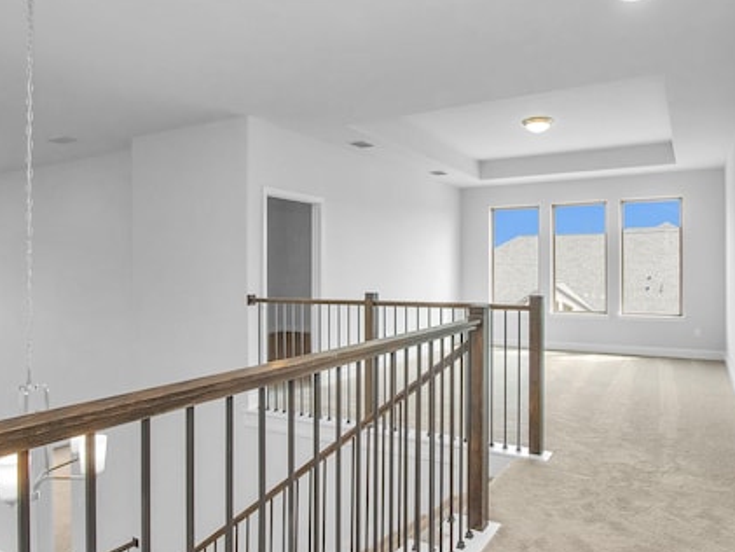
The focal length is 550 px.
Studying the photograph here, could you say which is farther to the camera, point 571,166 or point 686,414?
point 571,166

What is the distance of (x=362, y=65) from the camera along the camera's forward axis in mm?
3870

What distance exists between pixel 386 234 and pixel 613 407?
3.46 m

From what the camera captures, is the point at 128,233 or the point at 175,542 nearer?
the point at 175,542

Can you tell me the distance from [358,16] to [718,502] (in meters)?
3.28

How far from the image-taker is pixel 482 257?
8.73 meters

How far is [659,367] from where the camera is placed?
6434mm

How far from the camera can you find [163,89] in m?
4.47

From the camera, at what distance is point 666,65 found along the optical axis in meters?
3.53

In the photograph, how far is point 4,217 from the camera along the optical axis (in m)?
8.22

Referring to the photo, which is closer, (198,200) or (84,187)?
(198,200)

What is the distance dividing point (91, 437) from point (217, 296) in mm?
4492

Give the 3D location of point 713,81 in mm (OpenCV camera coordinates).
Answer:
(2452, -1383, 3707)

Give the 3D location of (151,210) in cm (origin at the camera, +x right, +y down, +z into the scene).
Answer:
(-215, -65, 584)

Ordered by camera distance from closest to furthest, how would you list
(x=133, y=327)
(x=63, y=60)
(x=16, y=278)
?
(x=63, y=60) → (x=133, y=327) → (x=16, y=278)

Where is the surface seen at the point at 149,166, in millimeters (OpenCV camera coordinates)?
(-2175, -1097, 5874)

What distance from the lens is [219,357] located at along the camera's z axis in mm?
5245

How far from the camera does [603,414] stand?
448 cm

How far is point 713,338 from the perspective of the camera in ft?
22.5

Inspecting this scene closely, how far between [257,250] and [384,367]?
1.87 m

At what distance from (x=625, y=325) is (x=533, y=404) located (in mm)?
4686

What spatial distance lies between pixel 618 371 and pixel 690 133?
2804mm

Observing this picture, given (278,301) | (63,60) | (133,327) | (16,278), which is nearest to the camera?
(63,60)
